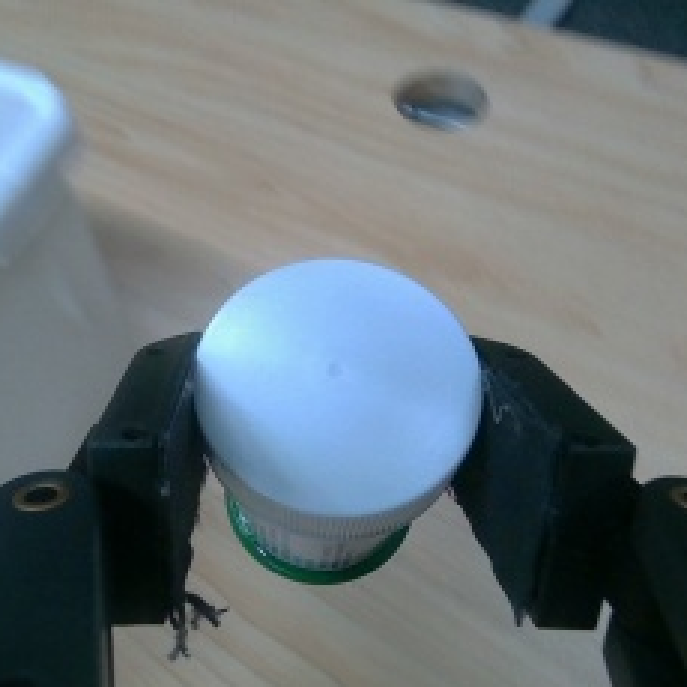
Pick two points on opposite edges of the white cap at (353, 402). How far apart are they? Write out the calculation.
Physical size ≈ 4.1 cm
Opposite edges: (209, 462), (477, 352)
Size in the image = √((477 − 209)² + (462 − 352)²) = 290 px
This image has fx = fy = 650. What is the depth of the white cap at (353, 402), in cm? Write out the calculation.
Depth = focal length × physical size / size in the image = 650 × 4.1 / 290 = 9.2 cm
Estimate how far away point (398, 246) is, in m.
0.298
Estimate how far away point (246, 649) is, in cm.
21.3
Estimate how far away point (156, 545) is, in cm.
7.6
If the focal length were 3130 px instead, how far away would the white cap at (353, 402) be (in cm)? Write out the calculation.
Depth = focal length × physical size / size in the image = 3130 × 4.1 / 290 = 44.3 cm
